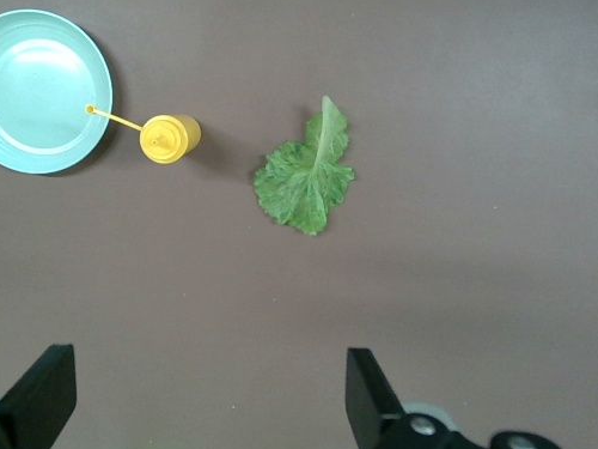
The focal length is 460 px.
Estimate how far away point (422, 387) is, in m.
0.642
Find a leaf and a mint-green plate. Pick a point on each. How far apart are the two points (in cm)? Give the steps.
Leaf: at (303, 181), depth ≈ 59.0 cm
Mint-green plate: at (29, 74), depth ≈ 58.2 cm
Difference in the image plane ≈ 37.2 cm
Depth difference = 59.0 - 58.2 = 0.8 cm
Straight-line distance = √(difference in the image plane² + depth difference²) = √(37.2² + 0.8²) = 37.2 cm
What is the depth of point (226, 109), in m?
0.590
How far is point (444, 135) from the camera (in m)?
0.588
